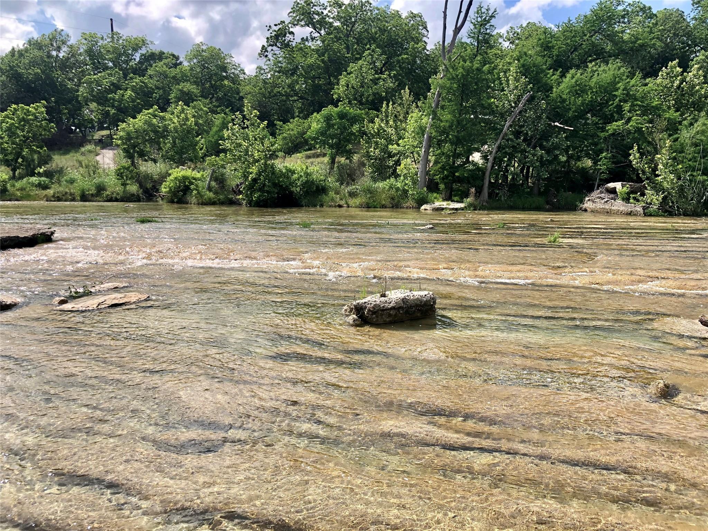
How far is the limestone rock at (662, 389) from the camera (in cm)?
431.4
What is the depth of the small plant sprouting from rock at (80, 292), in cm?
789.3
